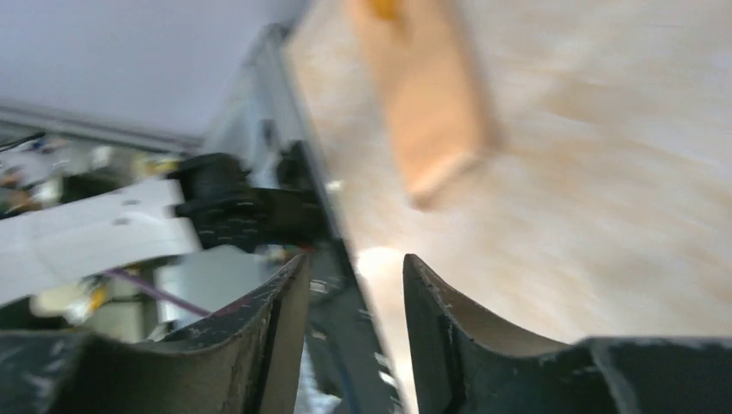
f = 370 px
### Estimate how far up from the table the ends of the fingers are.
approximately 6 inches

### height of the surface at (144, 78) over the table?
approximately 5 inches

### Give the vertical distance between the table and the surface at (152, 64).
approximately 5 inches

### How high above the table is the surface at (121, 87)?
approximately 6 inches

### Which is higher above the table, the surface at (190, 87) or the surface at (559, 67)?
the surface at (190, 87)

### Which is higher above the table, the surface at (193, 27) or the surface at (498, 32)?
the surface at (193, 27)

